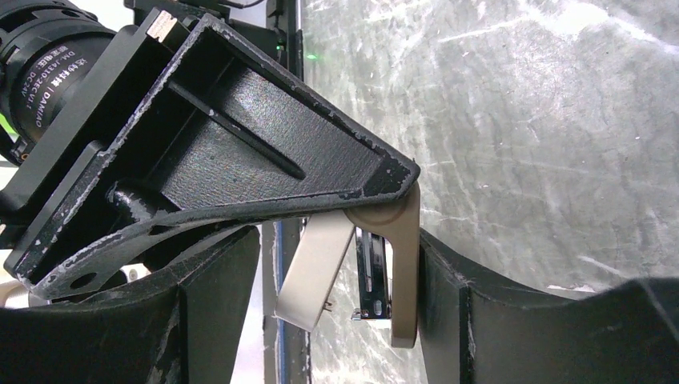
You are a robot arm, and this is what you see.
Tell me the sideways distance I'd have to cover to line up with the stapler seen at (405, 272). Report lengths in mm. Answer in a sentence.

Taken left-right from the claw, the stapler seen at (405, 272) is located 25 millimetres to the right.

